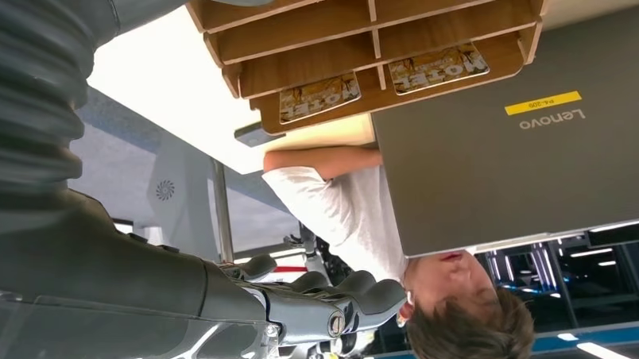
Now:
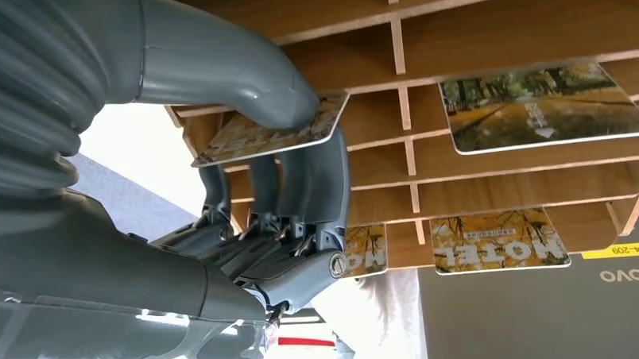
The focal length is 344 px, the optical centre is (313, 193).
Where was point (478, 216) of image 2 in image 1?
[425, 55]
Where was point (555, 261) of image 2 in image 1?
[479, 71]
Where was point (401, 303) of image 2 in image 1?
[366, 196]
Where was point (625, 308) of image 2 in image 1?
[536, 145]
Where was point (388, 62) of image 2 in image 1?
out of view
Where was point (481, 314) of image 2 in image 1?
[432, 168]
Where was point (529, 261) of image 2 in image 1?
[461, 74]
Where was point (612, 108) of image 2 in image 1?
out of view
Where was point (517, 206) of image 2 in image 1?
[453, 42]
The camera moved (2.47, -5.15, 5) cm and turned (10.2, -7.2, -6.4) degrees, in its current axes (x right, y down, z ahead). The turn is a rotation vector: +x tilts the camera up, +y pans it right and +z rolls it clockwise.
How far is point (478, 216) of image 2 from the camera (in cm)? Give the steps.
In image 1: (425, 55)
Lens distortion: small
With the camera's turn undone = (425, 55) rotated by (-10.2, 7.2, 6.4) degrees = (480, 132)
Disparity in y = 132 - 216 = -84 px
Pixels from centre = 132 - 193 = -61 px
Depth = (focal length * move down - pixels from centre * move ahead) / disparity = (344 * (-5.15) - (-61) * 5) / (-84) = (-1771.6 - (-305)) / (-84) = -1466.6 / (-84) = 17.5 cm
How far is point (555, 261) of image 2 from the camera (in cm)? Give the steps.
In image 1: (479, 71)
Lens distortion: small
With the camera's turn undone = (479, 71) rotated by (-10.2, 7.2, 6.4) degrees = (537, 152)
Disparity in y = 152 - 261 = -109 px
Pixels from centre = 152 - 193 = -41 px
Depth = (focal length * move down - pixels from centre * move ahead) / disparity = (344 * (-5.15) - (-41) * 5) / (-109) = (-1771.6 - (-205)) / (-109) = -1566.6 / (-109) = 14.4 cm
